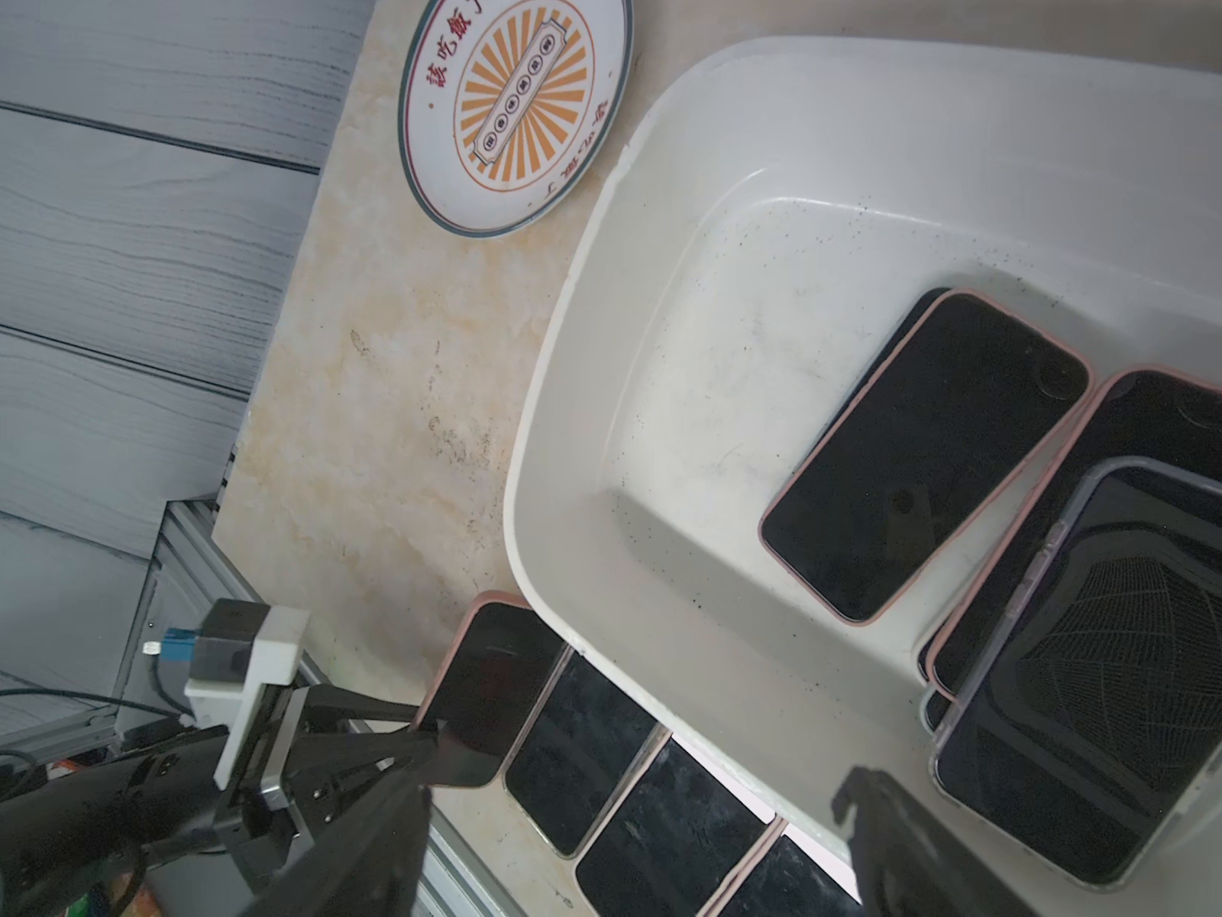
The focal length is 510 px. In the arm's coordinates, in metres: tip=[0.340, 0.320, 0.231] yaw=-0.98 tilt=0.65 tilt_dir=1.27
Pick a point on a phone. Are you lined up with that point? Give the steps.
Phone: pixel (974, 390)
Going straight down, the gripper lands at: (804, 593)
Offset right in the image ~ 0.078 m
Offset up in the image ~ 0.096 m
Image right, in the arm's axes = (cos(yaw), sin(yaw)) = (cos(-0.98), sin(-0.98)) = (0.557, -0.830)
Image up, in the arm's axes = (-sin(yaw), cos(yaw)) = (0.830, 0.557)
Move = offset right * image right + offset up * image up = 0.078 * (0.557, -0.830) + 0.096 * (0.830, 0.557) = (0.123, -0.011) m
Goal = tip + move = (0.340, 0.320) + (0.123, -0.011) = (0.463, 0.309) m
Length of the move = sqrt(0.123**2 + (-0.011)**2) = 0.123 m
Lined up (within 0.02 m)? 0.123 >= 0.02, so no
